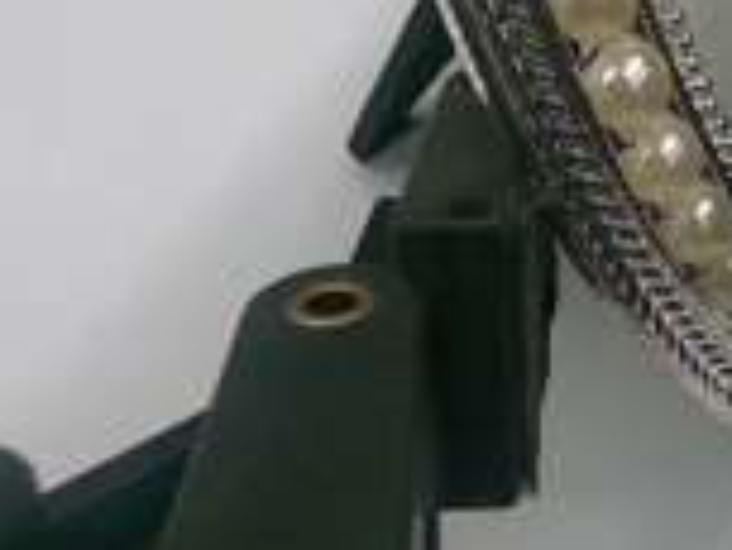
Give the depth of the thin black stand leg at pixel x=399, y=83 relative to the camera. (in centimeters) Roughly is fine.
19 centimeters
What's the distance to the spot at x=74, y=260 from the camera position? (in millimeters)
202 millimeters
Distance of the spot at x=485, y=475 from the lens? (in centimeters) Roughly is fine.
9 centimeters
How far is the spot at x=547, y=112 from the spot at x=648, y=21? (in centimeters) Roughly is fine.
1 centimeter
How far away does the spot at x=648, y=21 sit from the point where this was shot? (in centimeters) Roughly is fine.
8 centimeters
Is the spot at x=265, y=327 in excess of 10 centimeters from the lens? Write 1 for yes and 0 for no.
0
